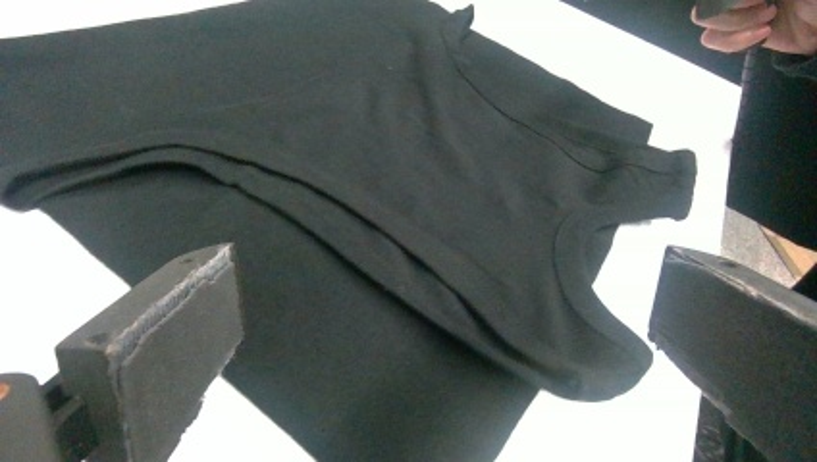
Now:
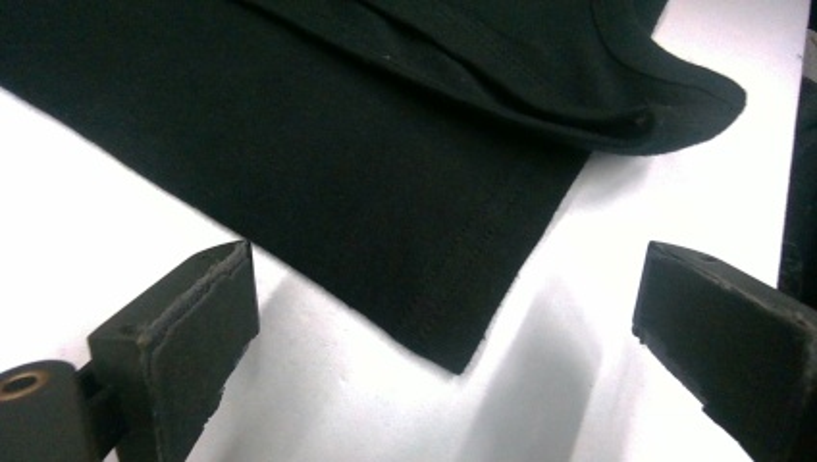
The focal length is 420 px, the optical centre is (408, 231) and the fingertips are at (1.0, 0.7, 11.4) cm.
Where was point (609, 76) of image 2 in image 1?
[562, 317]
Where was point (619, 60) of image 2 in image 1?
[569, 303]
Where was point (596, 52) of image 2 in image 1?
[554, 294]
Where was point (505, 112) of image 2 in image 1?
[482, 346]
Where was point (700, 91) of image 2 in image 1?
[621, 349]
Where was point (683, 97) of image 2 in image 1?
[609, 351]
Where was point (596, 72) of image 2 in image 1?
[552, 311]
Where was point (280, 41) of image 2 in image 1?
[324, 261]
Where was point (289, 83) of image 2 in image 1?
[327, 297]
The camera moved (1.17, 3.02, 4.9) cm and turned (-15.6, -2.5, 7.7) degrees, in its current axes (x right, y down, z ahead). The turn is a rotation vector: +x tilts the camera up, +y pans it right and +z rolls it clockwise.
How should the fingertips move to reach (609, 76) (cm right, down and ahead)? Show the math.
Match in image 1: (562, 317)
Lens distortion: small
With the camera's turn undone = (562, 317) rotated by (15.6, 2.5, -7.7) degrees = (584, 180)
Disparity in y = 180 - 76 = 104 px
Pixels from centre = 180 - 231 = -51 px
Depth = (focal length * move down - pixels from centre * move ahead) / disparity = (420 * 3.02 - (-51) * 4.9) / 104 = (1268.4 - (-249.9)) / 104 = 1518.3 / 104 = 14.6 cm
Right of the camera ≈ 7.1 cm
Down from the camera ≈ -5.5 cm
Offset = (right, down, depth) - fingertips = (7.1, -5.5, 14.6) - (1.0, 0.7, 11.4) = (6.1, -6.2, 3.2) cm
Is that point where the fingertips would close? no
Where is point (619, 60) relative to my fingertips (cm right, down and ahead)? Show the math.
Match in image 1: (569, 303)
Lens distortion: small
With the camera's turn undone = (569, 303) rotated by (15.6, 2.5, -7.7) degrees = (591, 165)
Disparity in y = 165 - 60 = 105 px
Pixels from centre = 165 - 231 = -66 px
Depth = (focal length * move down - pixels from centre * move ahead) / disparity = (420 * 3.02 - (-66) * 4.9) / 105 = (1268.4 - (-323.4)) / 105 = 1591.8 / 105 = 15.2 cm
Right of the camera = (x - centre x) * depth / focal length = (619 - 408) * 15.2 / 420 = 7.6 cm
Down from the camera = (y - centre y) * depth / focal length = (60 - 231) * 15.2 / 420 = -6.2 cm
Offset = (right, down, depth) - fingertips = (7.6, -6.2, 15.2) - (1.0, 0.7, 11.4) = (6.6, -6.9, 3.8) cm
Is that point where the fingertips would close? no
